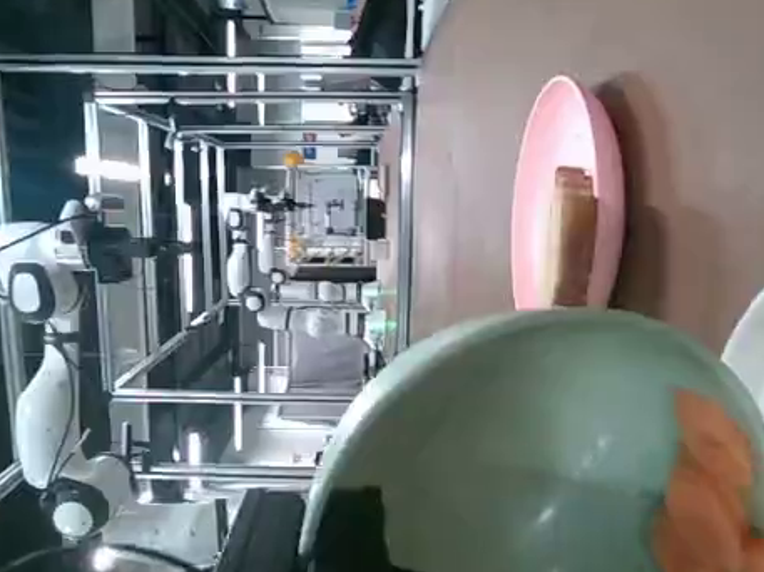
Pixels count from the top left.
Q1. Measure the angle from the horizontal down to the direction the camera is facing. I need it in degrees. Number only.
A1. 2

